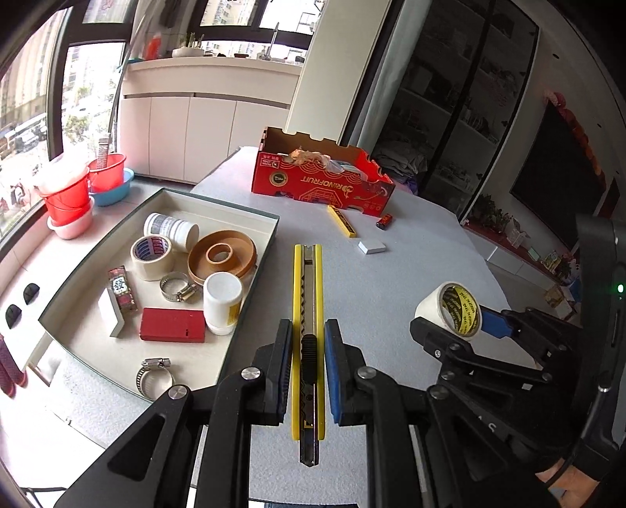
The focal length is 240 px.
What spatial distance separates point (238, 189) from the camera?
44.5 cm

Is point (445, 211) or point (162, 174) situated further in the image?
point (162, 174)

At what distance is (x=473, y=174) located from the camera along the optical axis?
1355 millimetres

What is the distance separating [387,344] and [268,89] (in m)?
1.227

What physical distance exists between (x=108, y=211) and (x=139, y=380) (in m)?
1.409

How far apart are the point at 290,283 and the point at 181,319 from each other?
14.5 centimetres

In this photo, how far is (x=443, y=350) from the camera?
12.2 centimetres

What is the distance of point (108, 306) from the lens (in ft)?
0.588

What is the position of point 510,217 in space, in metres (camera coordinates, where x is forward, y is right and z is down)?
(1.637, 1.934, -0.469)

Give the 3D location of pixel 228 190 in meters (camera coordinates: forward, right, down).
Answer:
(0.435, -0.153, -0.149)

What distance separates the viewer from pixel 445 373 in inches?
3.79

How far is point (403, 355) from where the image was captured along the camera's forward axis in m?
0.267

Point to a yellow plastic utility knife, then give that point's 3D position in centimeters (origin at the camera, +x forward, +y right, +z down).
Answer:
[308, 309], at (12.5, 0.1, 2.2)

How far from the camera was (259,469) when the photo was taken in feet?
0.466

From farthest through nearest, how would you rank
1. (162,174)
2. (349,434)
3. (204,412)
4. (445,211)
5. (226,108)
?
(162,174), (226,108), (445,211), (349,434), (204,412)

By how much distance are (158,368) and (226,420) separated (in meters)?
0.168

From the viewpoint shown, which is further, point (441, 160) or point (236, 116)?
point (441, 160)

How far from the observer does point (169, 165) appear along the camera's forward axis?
48.74 inches

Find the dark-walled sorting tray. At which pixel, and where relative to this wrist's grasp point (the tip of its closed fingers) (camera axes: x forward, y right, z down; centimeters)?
(186, 357), offset (6.4, -11.4, 5.1)
